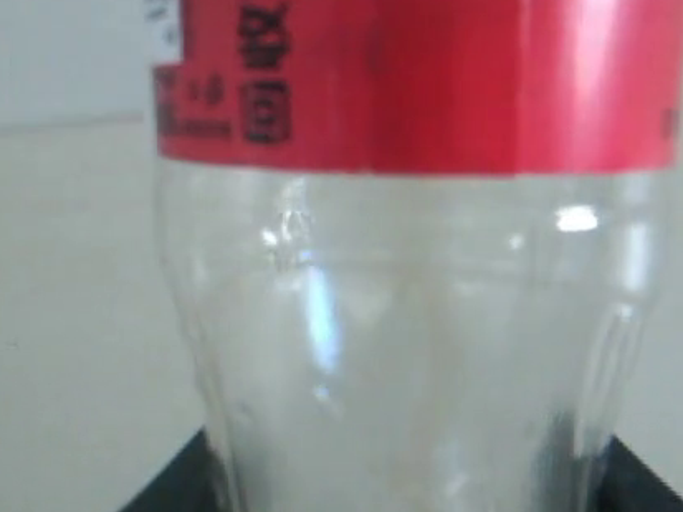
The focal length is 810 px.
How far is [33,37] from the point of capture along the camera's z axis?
1.476 feet

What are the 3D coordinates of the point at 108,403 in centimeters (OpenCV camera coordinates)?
(-12.1, 7.8, 44.0)

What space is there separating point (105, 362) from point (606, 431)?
10.44 inches

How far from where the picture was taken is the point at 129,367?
0.447 metres

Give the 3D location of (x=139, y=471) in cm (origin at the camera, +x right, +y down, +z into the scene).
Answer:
(-10.1, 10.9, 42.4)

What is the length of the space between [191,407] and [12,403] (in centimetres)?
9.4

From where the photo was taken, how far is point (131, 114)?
503 mm

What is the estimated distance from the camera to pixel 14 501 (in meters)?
0.425

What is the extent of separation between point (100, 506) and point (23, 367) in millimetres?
88

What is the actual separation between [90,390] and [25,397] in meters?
0.034

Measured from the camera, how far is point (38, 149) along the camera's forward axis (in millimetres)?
506

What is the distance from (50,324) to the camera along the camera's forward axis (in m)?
0.461

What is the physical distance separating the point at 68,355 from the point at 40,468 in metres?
0.059

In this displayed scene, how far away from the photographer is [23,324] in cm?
46.3

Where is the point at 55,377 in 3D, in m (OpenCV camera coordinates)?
(-0.151, 0.065, 0.449)

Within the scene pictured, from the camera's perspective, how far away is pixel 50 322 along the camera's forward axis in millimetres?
462

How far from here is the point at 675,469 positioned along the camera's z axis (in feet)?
1.286
